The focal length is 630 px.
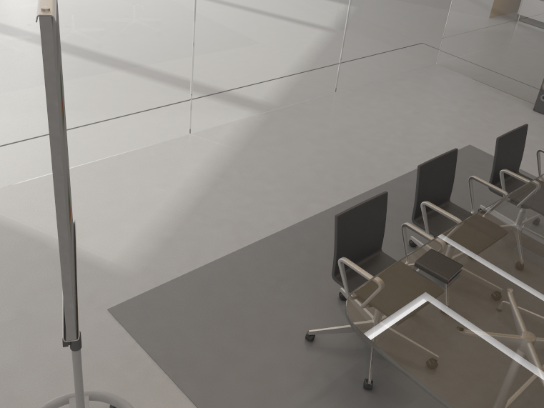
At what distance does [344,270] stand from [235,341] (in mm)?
765

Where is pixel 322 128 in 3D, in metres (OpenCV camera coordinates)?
(0.48, -0.71, 5.91)

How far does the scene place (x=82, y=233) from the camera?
4218mm

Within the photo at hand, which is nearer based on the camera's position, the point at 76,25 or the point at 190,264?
the point at 190,264

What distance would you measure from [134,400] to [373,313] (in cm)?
127

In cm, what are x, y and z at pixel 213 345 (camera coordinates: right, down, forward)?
(-32, 77, 350)

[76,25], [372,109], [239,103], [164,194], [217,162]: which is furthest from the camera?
[372,109]

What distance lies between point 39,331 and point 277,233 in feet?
5.48

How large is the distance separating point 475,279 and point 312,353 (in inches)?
39.7

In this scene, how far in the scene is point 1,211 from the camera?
432 cm

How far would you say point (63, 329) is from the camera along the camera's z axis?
2086mm

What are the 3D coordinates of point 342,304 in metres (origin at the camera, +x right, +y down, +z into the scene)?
(0.43, 0.61, 3.88)

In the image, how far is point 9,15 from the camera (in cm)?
400

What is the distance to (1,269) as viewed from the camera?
3.85m

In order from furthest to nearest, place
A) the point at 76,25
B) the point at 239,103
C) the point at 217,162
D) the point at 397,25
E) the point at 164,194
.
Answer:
the point at 397,25, the point at 239,103, the point at 217,162, the point at 164,194, the point at 76,25

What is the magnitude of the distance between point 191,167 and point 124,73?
0.89m

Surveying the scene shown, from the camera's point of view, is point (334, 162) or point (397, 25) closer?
point (334, 162)

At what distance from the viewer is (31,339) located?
3.42m

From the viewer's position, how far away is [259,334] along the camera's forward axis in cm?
361

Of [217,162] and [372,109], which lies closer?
[217,162]

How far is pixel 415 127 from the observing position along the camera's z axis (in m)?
6.14

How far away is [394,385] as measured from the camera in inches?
133

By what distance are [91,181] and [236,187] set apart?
107cm
